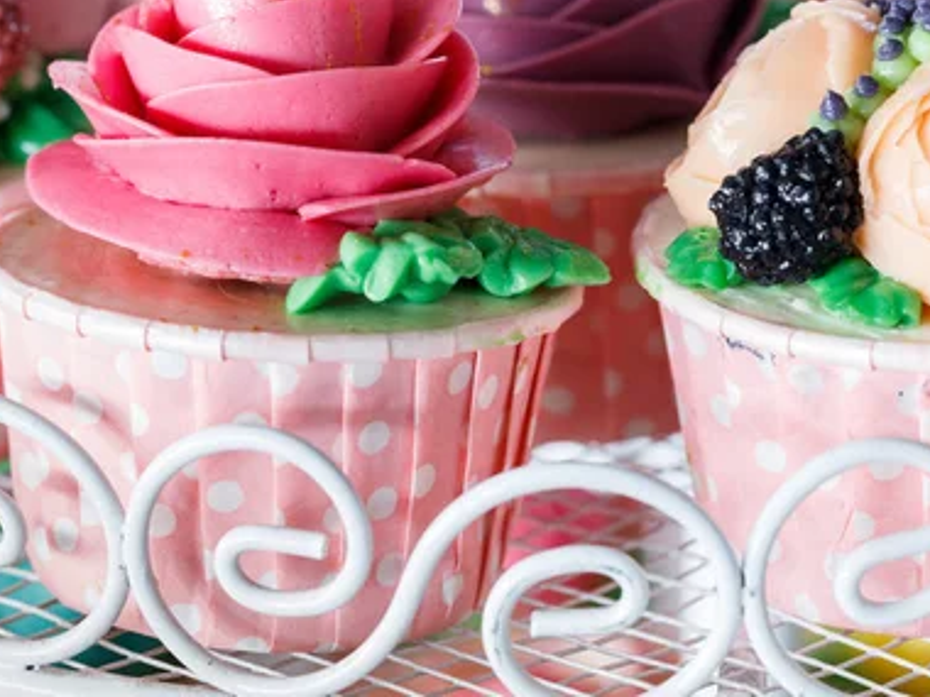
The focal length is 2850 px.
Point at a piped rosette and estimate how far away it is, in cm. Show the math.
Location: (270, 111)
Opposite edges: (30, 179), (476, 57)
Apparent size = sqrt((476 - 30)^2 + (179 - 57)^2) = 462 px
Actual size: about 4.9 cm
Depth = focal length * actual size / apparent size = 2850 * 4.9 / 462 = 30.2 cm
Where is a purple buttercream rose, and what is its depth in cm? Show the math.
Location: (600, 8)
Opposite edges: (466, 11), (762, 6)
Apparent size = sqrt((762 - 466)^2 + (11 - 6)^2) = 296 px
Actual size: about 3.7 cm
Depth = focal length * actual size / apparent size = 2850 * 3.7 / 296 = 35.6 cm
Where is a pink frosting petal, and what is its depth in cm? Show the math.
Location: (253, 172)
Opposite edges: (77, 143), (449, 177)
Apparent size = sqrt((449 - 77)^2 + (177 - 143)^2) = 374 px
Actual size: about 3.9 cm
Depth = focal length * actual size / apparent size = 2850 * 3.9 / 374 = 29.7 cm
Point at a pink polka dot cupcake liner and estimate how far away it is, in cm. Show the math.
Location: (255, 375)
Opposite edges: (6, 370), (520, 463)
Apparent size = sqrt((520 - 6)^2 + (463 - 370)^2) = 522 px
Actual size: about 5.5 cm
Depth = focal length * actual size / apparent size = 2850 * 5.5 / 522 = 30.0 cm
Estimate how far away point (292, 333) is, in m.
0.290
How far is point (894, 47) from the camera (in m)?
0.295
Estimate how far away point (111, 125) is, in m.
0.305
